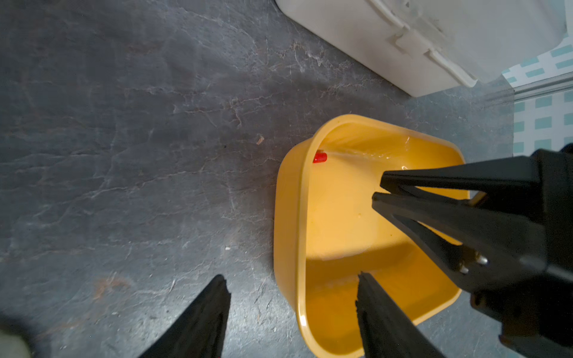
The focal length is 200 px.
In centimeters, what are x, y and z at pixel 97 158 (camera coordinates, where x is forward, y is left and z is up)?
(12.6, 12.1, 0.9)

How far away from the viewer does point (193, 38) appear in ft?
0.507

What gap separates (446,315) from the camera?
34.2cm

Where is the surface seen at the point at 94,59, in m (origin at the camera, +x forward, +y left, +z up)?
(0.126, 0.123, 0.068)

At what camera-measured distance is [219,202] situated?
0.161m

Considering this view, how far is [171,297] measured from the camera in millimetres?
144

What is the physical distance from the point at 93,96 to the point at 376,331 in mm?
193

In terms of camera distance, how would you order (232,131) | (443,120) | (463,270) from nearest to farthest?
(463,270) < (232,131) < (443,120)

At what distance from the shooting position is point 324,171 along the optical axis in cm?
21.0

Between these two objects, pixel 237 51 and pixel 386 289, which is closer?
pixel 237 51

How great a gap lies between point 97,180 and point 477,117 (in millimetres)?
622

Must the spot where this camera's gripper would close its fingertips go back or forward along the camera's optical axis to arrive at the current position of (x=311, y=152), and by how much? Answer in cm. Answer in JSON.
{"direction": "forward", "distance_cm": 3.2}

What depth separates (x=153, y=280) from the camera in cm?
13.9

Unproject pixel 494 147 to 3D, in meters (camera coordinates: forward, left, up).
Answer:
(0.481, -0.497, 0.059)

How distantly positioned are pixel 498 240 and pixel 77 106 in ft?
0.792

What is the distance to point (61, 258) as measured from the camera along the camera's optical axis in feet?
0.384

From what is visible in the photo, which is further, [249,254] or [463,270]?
[249,254]

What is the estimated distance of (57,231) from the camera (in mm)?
116

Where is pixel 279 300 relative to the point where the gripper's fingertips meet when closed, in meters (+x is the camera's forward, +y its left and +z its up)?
(0.090, 0.009, -0.060)

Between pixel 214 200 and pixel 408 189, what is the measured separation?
0.152 meters

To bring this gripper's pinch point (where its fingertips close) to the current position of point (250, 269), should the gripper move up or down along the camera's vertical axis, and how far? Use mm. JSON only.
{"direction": "down", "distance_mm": 27}

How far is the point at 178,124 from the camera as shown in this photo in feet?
0.486

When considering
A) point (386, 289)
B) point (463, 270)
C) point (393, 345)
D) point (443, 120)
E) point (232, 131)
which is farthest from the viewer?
point (443, 120)

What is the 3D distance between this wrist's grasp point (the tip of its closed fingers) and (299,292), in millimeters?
32

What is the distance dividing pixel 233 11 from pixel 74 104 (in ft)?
0.432

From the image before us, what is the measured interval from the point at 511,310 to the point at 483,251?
0.041 metres

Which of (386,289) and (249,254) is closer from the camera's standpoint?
(249,254)
